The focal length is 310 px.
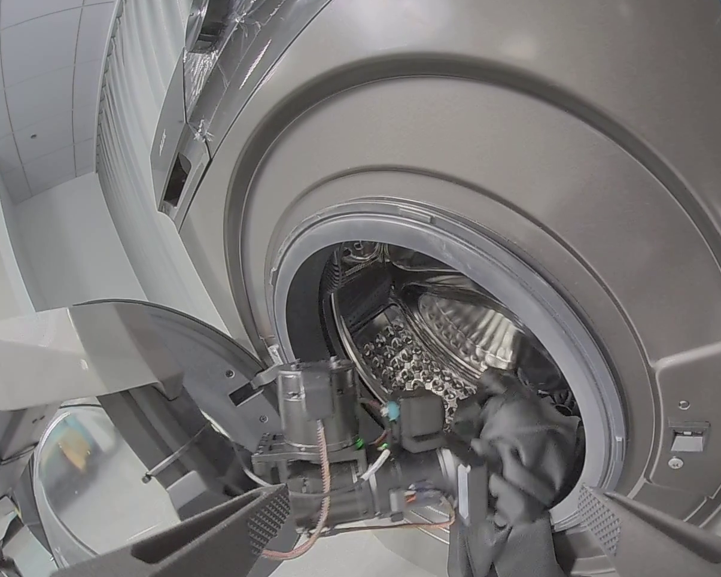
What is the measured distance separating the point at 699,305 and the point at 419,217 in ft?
0.418

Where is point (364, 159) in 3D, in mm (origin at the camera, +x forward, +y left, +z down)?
(165, 0, -69)

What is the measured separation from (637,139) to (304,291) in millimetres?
266

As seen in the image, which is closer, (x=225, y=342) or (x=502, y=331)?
(x=225, y=342)

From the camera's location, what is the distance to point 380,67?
0.127m

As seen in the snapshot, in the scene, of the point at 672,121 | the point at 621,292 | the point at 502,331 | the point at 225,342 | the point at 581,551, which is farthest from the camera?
the point at 502,331

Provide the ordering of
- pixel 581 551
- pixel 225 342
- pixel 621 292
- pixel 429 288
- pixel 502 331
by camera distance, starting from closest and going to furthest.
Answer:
pixel 621 292
pixel 581 551
pixel 225 342
pixel 502 331
pixel 429 288

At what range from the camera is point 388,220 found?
0.532ft

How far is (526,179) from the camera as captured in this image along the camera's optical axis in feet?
0.365

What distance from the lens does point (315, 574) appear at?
52.4 centimetres

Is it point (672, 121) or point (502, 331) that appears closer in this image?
point (672, 121)

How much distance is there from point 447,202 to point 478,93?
0.051m

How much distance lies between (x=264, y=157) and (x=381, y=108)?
11.0 cm

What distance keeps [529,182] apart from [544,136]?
0.064 ft

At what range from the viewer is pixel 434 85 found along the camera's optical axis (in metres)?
0.118

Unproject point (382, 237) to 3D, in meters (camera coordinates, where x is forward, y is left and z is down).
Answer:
(0.170, -0.011, -0.028)

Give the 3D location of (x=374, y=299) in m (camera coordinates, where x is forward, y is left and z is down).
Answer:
(0.548, -0.025, 0.019)

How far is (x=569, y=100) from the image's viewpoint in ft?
0.276

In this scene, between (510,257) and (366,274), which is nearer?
(510,257)

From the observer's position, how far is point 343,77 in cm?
14.2

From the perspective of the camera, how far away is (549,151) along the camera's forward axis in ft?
0.325

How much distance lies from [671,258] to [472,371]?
0.517 metres

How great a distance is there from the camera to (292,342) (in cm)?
31.7
